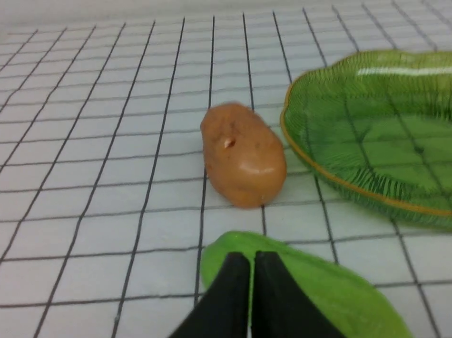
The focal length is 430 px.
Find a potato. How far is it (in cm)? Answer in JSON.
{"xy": [246, 165], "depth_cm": 30.5}
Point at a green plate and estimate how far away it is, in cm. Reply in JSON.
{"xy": [413, 127], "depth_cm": 41.8}
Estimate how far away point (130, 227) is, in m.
0.333
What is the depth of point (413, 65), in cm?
44.1
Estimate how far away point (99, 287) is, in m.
0.289
